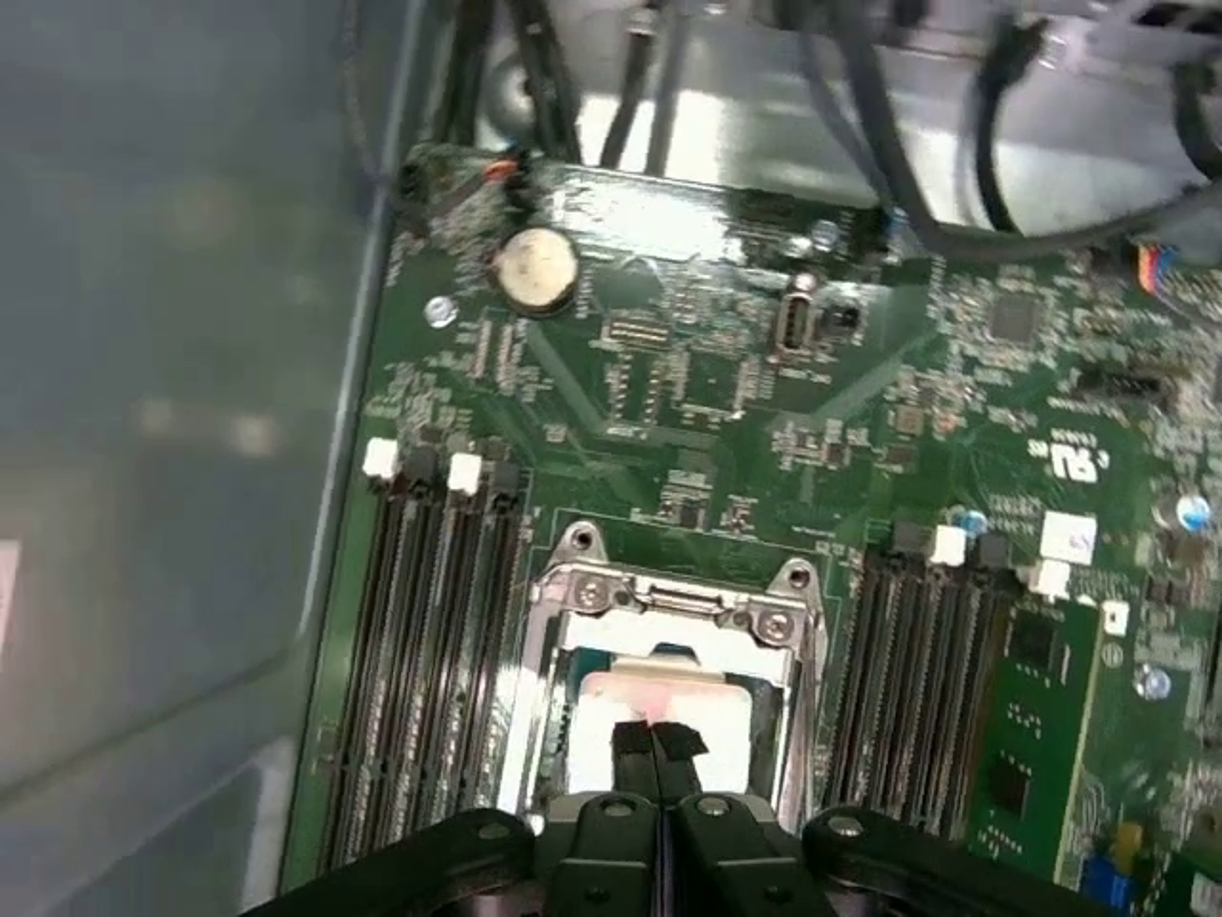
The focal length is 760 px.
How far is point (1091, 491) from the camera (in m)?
0.192
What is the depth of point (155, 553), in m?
0.125
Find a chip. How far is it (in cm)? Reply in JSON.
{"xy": [1016, 314], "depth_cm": 19.3}
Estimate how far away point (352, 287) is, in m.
0.186
